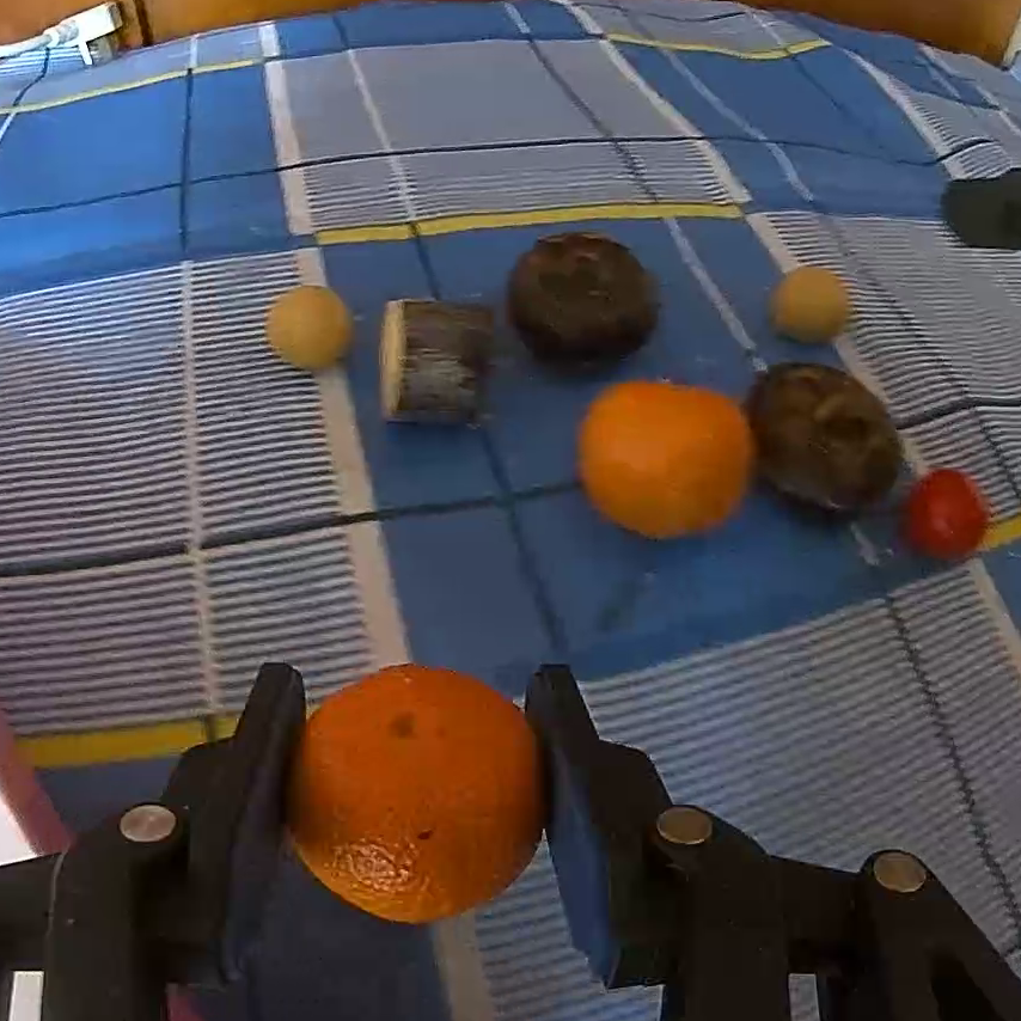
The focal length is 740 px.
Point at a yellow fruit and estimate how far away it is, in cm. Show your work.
Position in the image: (307, 323)
Opposite edges: (266, 327), (352, 327)
Span in the image = 352 − 266 = 86 px
True span ≈ 2.3 cm
Depth = focal length × true span / span in the image = 740 × 2.3 / 86 = 19.8 cm
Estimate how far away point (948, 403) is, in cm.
20.2
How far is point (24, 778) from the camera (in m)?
0.13
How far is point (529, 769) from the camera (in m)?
0.09
